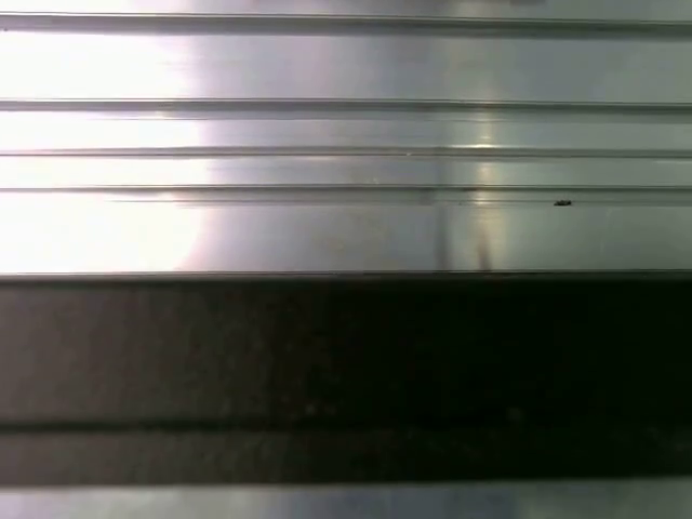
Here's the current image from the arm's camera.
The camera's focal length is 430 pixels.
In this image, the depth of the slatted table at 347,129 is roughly 0.203 m.
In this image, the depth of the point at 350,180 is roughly 0.205 m.
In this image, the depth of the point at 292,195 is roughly 0.206 m.
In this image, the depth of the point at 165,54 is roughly 0.198 m.
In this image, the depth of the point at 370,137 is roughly 0.204 m.
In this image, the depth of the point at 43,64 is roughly 0.196 m.
